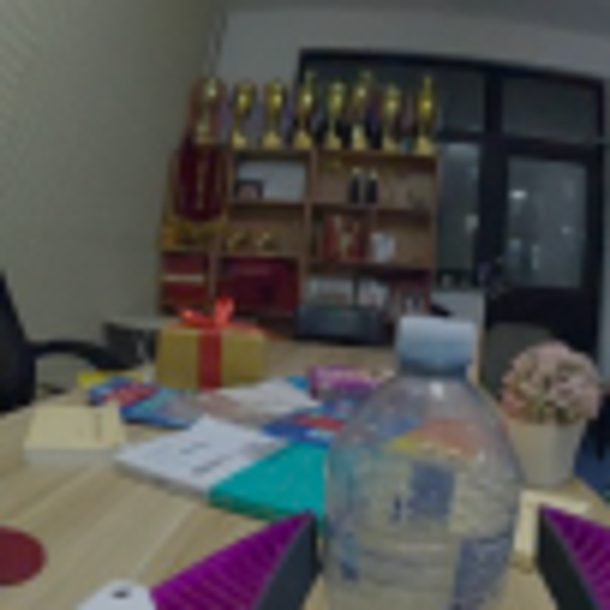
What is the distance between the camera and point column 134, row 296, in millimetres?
3236 millimetres
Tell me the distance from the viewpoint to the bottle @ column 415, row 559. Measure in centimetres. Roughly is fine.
15 centimetres
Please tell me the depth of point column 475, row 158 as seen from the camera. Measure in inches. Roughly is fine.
140 inches
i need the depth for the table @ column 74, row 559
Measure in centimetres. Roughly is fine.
36 centimetres
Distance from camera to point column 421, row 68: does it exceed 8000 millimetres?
no
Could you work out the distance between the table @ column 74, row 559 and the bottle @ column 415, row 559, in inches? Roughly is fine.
13 inches
